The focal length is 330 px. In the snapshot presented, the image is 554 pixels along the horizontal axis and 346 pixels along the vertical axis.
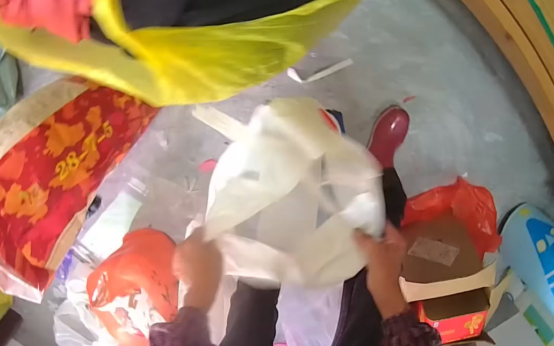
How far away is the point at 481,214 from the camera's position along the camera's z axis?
80.3cm

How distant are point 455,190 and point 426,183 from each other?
8.8 cm

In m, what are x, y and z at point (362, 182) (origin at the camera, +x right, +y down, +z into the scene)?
(0.108, 0.008, 0.409)

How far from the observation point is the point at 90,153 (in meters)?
0.61

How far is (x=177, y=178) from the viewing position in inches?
37.10

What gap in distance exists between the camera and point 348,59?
29.72 inches

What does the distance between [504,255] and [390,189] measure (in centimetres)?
60.1

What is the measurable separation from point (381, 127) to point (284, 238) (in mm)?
429

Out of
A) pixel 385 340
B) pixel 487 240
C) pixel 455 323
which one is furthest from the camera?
pixel 487 240

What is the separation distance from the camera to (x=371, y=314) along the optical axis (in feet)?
1.59

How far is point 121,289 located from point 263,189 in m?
0.58

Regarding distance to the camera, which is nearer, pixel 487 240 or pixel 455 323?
pixel 455 323

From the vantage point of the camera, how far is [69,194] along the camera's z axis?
1.927 ft

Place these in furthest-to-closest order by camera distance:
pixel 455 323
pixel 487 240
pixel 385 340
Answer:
pixel 487 240
pixel 455 323
pixel 385 340

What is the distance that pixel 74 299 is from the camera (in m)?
1.17

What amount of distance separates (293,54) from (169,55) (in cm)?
19.1

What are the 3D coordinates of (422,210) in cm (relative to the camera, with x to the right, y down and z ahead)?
(41.0, 8.7, 86.3)

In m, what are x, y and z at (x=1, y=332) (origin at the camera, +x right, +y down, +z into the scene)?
(-1.451, 0.780, 1.148)

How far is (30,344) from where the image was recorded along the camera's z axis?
1403mm

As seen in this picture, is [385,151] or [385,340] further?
[385,151]

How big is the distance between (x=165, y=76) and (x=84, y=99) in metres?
0.51

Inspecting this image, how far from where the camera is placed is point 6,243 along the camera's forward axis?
0.41m

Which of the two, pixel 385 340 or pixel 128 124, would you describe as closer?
pixel 385 340
